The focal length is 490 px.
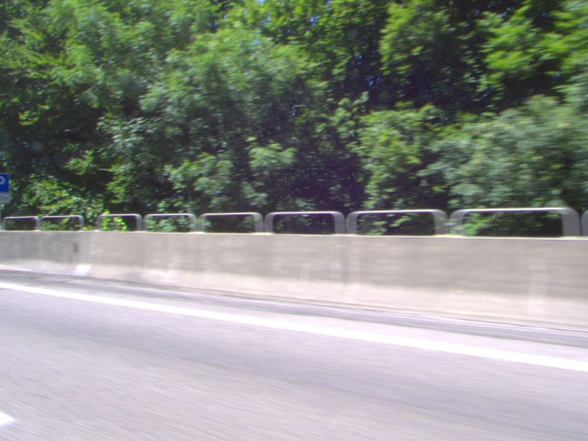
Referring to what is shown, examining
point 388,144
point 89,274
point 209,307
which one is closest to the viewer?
point 209,307

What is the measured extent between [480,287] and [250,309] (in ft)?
12.6

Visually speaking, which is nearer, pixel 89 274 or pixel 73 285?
pixel 73 285

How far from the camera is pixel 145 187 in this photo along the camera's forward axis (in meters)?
19.7

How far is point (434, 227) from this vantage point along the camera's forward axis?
17.8m

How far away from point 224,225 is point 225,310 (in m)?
9.51

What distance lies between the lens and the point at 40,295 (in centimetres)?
1046

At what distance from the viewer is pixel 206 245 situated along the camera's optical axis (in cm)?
1058

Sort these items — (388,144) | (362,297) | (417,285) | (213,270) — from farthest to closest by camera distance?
(388,144), (213,270), (362,297), (417,285)

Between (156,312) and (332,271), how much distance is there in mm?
3055

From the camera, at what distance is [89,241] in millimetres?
13180

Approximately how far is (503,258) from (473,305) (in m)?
0.79

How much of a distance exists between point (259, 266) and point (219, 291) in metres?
1.06

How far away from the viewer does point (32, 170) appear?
80.4 ft

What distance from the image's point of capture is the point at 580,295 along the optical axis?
246 inches

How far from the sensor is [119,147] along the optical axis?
1857 cm

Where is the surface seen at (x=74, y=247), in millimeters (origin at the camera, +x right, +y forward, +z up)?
(-5624, 13137, -668)

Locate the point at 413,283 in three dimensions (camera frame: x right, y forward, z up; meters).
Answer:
(1.93, 7.68, -0.97)

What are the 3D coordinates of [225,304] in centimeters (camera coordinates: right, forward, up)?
(-122, 897, -146)

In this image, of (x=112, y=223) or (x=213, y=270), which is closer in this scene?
(x=213, y=270)

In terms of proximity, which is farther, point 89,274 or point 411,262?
point 89,274

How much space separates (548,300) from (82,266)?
1119 cm

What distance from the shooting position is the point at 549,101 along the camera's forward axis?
1006 cm
